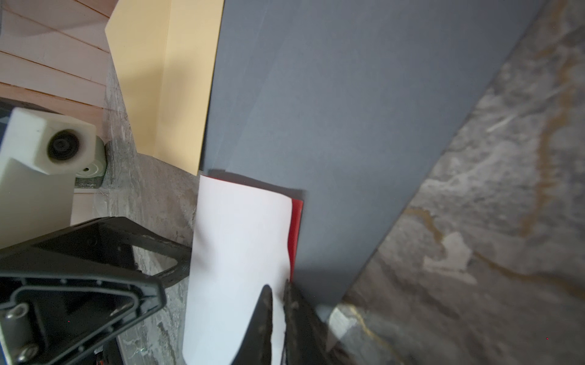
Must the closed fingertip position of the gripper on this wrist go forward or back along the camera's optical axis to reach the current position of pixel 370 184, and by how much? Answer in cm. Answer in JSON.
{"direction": "back", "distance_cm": 2.0}

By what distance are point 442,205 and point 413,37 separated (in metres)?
0.052

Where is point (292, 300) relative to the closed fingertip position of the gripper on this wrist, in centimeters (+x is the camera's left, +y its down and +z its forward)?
(-0.4, -0.6, -1.4)

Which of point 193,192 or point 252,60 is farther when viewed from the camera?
point 193,192

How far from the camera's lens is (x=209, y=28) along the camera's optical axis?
0.502ft

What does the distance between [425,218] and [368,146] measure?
0.096ft

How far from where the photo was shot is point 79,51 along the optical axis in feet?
1.405

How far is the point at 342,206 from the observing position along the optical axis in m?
0.082

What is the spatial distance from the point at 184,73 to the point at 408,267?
20.4 cm

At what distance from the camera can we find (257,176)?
11.4 cm

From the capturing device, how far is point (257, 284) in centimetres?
10.8

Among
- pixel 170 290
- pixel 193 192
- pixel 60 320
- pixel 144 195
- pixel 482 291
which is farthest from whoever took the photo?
pixel 144 195

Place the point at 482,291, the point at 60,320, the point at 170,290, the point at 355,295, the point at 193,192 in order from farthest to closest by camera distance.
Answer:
1. the point at 170,290
2. the point at 193,192
3. the point at 60,320
4. the point at 355,295
5. the point at 482,291

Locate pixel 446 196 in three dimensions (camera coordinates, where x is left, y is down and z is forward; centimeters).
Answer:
(-5.1, 0.5, 6.2)

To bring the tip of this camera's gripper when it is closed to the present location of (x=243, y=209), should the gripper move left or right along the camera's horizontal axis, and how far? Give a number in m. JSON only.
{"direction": "left", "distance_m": 0.022}

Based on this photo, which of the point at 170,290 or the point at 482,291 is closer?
the point at 482,291

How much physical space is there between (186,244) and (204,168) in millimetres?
62

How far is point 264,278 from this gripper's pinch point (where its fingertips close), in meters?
0.014

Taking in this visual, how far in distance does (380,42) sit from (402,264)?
7.4 centimetres

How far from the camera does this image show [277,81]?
0.348 feet

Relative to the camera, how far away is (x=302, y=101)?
9.6 cm

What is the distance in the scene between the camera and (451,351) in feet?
0.198

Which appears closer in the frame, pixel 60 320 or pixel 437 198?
pixel 437 198

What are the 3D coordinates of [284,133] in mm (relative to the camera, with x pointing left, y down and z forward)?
(-2, -22, 102)

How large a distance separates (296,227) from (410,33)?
0.080 metres

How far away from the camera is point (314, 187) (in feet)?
0.298

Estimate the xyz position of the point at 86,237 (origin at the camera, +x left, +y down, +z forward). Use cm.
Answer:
(13.5, 3.8, 14.2)
